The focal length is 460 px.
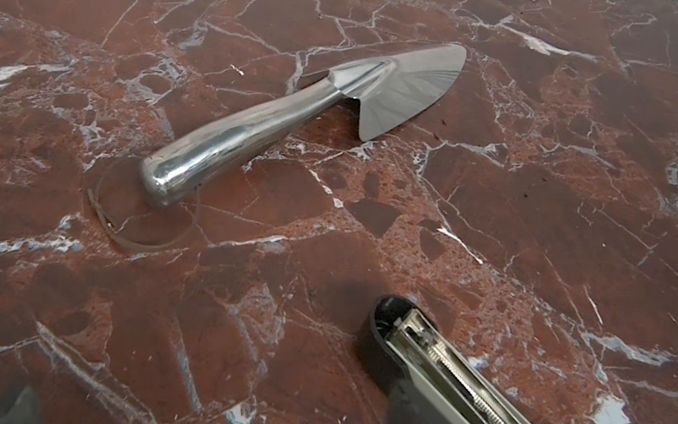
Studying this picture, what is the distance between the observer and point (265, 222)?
0.821 ft

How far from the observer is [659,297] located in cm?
32.4

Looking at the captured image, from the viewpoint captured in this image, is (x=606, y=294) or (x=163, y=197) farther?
(x=606, y=294)

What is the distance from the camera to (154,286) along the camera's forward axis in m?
0.208

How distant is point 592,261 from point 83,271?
28.3 centimetres

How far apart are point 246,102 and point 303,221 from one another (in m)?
0.087

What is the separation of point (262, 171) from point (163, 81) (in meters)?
0.088

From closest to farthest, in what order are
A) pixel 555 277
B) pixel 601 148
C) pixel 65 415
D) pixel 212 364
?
pixel 65 415 → pixel 212 364 → pixel 555 277 → pixel 601 148

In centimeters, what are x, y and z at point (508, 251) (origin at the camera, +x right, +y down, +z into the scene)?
(8.9, 1.8, 30.3)

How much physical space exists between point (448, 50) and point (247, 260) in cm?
25.2

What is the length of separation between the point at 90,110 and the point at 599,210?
0.322 meters

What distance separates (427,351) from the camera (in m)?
0.215

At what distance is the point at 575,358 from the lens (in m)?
0.279

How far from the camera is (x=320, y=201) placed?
0.892 ft

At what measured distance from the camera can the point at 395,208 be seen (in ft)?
0.951

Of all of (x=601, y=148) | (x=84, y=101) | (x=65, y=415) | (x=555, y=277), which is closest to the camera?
(x=65, y=415)

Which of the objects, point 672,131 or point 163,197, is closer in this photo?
point 163,197

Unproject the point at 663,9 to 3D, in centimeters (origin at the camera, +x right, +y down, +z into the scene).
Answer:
(32.7, -20.5, 57.5)

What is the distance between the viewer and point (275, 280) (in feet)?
0.772

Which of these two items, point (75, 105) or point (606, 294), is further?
point (606, 294)

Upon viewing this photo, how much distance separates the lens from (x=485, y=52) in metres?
0.420

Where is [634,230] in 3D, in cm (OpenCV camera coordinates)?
(17.3, 0.6, 35.1)

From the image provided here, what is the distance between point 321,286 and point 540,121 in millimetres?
231
